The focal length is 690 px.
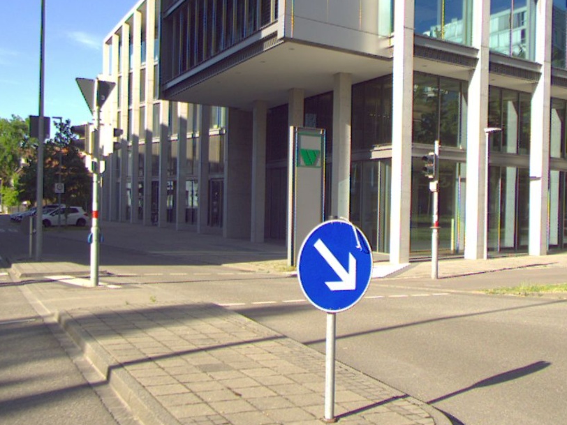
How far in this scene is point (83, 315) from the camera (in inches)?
338

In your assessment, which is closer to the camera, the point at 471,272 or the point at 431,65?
the point at 471,272

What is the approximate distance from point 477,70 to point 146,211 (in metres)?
33.5

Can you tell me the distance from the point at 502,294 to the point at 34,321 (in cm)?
959

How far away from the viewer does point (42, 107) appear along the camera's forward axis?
1887 cm

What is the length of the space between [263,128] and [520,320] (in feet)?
81.4

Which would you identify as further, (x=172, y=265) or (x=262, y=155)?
(x=262, y=155)

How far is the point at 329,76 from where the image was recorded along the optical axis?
2860cm

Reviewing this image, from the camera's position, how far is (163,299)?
10356 mm

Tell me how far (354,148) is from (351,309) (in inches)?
744

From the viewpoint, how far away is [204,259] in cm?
2288

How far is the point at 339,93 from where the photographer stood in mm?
26655

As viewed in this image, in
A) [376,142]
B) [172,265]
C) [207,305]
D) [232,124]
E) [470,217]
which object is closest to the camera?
[207,305]

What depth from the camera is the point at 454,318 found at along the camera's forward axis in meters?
10.2

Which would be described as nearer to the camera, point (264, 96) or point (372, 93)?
point (372, 93)

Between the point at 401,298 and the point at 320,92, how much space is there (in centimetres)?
2052

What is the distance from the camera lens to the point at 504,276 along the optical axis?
61.1 ft

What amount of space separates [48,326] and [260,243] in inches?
871

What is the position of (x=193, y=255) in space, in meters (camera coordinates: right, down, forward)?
(-3.15, 1.43, 24.11)

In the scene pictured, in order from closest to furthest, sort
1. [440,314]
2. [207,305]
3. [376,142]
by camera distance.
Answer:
[207,305], [440,314], [376,142]

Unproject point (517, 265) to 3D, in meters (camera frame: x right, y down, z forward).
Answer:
(7.26, 1.58, 22.23)

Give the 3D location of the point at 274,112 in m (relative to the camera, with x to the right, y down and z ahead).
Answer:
(-0.49, -5.10, 36.61)

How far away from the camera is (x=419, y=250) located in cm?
2830
